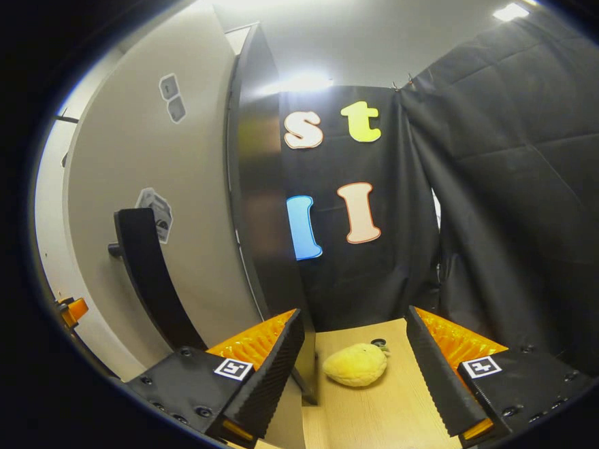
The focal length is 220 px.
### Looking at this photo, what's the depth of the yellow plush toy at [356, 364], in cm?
~43.7cm.

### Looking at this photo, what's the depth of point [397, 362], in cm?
~49.5cm.

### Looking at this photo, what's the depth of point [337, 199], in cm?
~96.9cm.

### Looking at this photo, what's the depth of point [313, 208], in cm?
~96.1cm.

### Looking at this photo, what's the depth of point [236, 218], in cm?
~29.6cm.

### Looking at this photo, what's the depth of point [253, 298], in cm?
~31.4cm.

